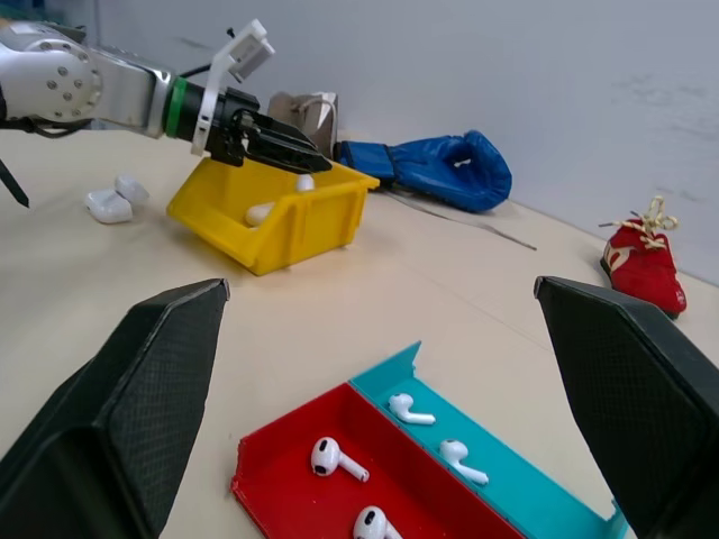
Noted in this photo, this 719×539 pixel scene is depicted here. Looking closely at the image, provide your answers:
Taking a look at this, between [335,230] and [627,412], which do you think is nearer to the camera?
[627,412]

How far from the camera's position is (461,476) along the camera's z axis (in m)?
0.228

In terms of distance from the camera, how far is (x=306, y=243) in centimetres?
44.5

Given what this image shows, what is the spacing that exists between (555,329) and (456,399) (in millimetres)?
249

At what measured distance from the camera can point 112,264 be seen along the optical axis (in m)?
0.386

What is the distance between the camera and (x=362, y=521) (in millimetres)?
215

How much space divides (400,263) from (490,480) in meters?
0.286

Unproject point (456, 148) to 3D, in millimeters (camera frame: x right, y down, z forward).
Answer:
(180, -214, 820)

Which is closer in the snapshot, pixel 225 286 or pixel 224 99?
pixel 225 286

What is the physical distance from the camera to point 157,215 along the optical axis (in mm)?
491

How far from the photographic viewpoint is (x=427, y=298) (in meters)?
0.458

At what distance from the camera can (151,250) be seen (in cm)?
41.9

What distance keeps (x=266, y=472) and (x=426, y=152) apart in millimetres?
664

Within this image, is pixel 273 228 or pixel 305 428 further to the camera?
pixel 273 228

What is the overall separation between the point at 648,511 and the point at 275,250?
1.202 ft

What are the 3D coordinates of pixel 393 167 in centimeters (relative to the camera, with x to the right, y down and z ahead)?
(5.7, -15.7, 72.0)

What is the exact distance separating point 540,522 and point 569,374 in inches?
8.05

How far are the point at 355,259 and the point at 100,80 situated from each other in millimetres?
286

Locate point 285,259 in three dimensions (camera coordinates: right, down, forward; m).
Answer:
(-0.070, -0.005, 0.431)

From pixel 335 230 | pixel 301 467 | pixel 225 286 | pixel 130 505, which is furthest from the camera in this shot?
pixel 335 230

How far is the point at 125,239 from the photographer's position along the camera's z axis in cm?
42.8

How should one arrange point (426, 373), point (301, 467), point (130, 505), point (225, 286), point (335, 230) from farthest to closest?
point (335, 230) → point (426, 373) → point (301, 467) → point (225, 286) → point (130, 505)

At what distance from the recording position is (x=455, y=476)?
22.8 cm
